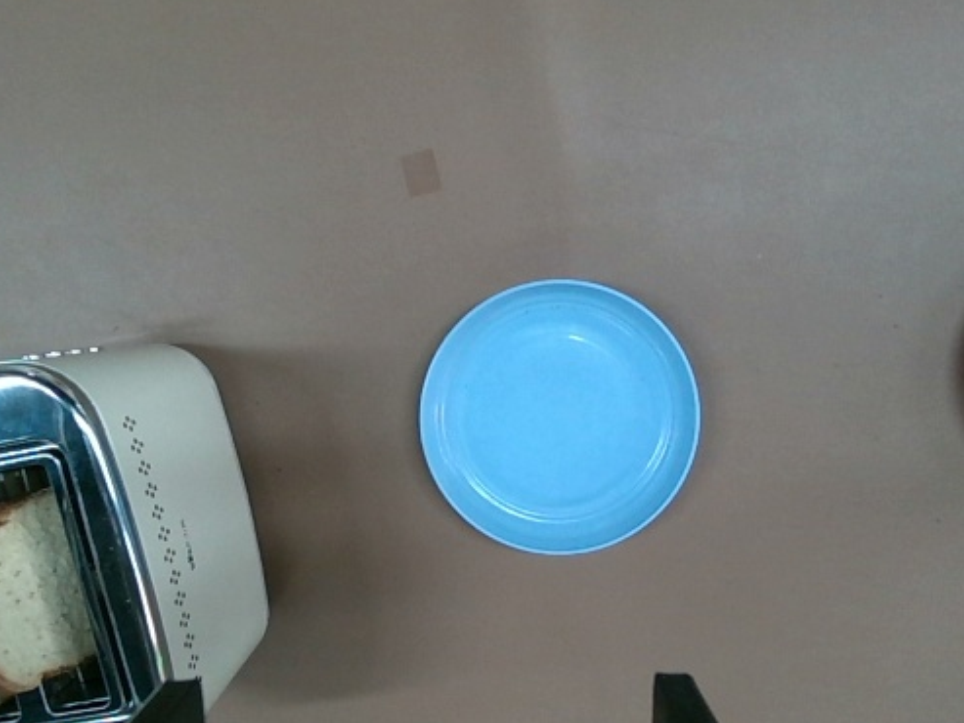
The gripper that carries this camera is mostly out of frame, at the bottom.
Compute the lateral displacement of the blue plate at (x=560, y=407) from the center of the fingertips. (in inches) 2.6 inches to the right
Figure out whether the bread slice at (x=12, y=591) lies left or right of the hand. Left
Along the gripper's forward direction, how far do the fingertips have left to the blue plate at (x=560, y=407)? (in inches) Around 15.4 inches
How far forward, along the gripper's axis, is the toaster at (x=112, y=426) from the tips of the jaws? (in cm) Around 24.6 centimeters
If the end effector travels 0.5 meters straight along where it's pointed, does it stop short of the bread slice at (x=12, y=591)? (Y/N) N
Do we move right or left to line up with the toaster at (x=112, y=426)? Left
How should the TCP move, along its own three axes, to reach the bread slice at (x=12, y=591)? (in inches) 9.2 inches to the left, 2.1 inches down and 8.7 inches forward
